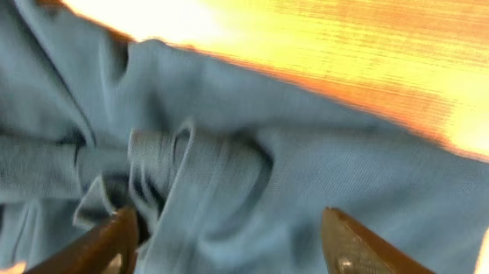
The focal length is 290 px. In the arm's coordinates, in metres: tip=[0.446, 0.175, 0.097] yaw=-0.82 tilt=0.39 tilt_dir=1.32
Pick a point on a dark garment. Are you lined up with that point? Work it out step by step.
Dark garment: at (230, 179)
Spot straight below the gripper: (266, 155)
Gap right in the image ≈ -0.019 m
Gap up in the image ≈ -0.011 m
Image right, in the arm's axes = (cos(yaw), sin(yaw)) = (cos(-0.82), sin(-0.82)) = (0.682, -0.731)
Image up, in the arm's axes = (-sin(yaw), cos(yaw)) = (0.731, 0.682)
Move = gap right · image right + gap up · image up = -0.019 · (0.682, -0.731) + (-0.011) · (0.731, 0.682) = (-0.021, 0.006) m
New position = tip + move = (0.446, 0.175) + (-0.021, 0.006) = (0.425, 0.181) m
Distance to move = √((-0.021)² + 0.006²) = 0.022 m
Lined up (within 0.02 m)? 0.022 ≥ 0.02, so no
